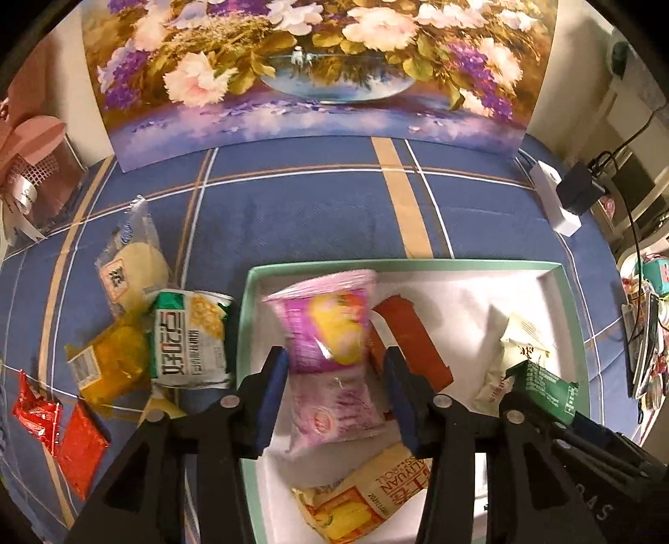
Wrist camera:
Q: Nearer to camera: the spot at (174, 348), or the spot at (236, 90)?
A: spot at (174, 348)
Q: 50 cm — is the spot at (513, 128) closer than that to the camera? Reply YES or NO.
A: YES
Q: Quick one: the spot at (374, 319) nearer the lens than the spot at (348, 80)? Reply YES or NO.
A: YES
Q: I want to know how far the spot at (174, 348) is from the spot at (513, 128). Answer in cm. Roughly is fine. Number only.
A: 45
Q: How far into the scene is the spot at (486, 164), counting from the camera? Answer in cm. Roughly is fine. Number only.
A: 27
Q: I'd like the distance from the camera to the spot at (287, 154). Answer in cm. Roughly is fine. Number only.
A: 25
Q: Please determine how far apart the spot at (374, 319) and the spot at (348, 80) are. Answer in cm. Roughly is fine. Number only.
A: 24
